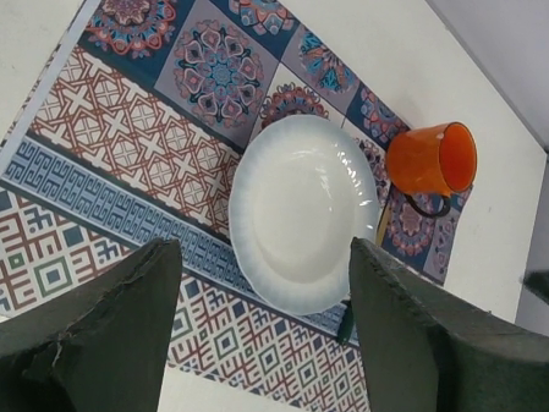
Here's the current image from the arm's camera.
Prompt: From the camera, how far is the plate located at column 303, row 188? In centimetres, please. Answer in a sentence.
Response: In camera coordinates, the plate located at column 303, row 188 has a depth of 53.6 centimetres.

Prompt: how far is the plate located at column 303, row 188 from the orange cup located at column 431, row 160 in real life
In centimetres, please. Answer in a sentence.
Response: The plate located at column 303, row 188 lies at a distance from the orange cup located at column 431, row 160 of about 16.5 centimetres.

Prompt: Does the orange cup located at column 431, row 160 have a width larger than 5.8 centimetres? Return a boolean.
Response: true

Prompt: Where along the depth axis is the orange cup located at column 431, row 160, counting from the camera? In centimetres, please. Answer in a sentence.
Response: The orange cup located at column 431, row 160 has a depth from the camera of 57.7 centimetres.

